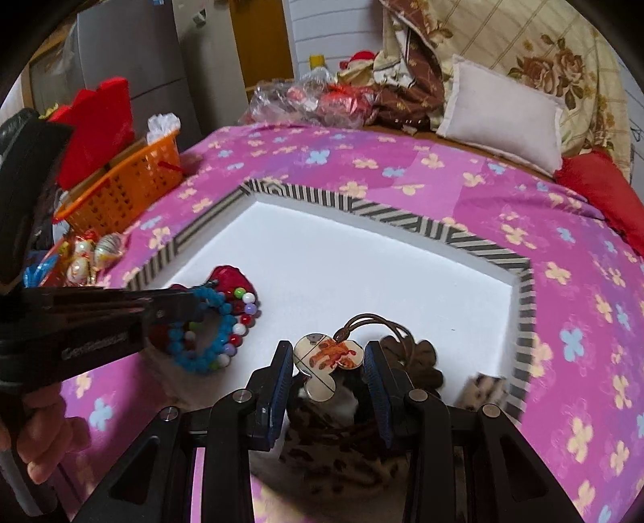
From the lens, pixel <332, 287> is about 210mm away.
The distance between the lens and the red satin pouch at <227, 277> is 207mm.
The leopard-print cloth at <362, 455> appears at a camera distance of 102mm.
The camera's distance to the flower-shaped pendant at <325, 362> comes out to 116mm.
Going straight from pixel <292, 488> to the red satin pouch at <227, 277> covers 172mm.
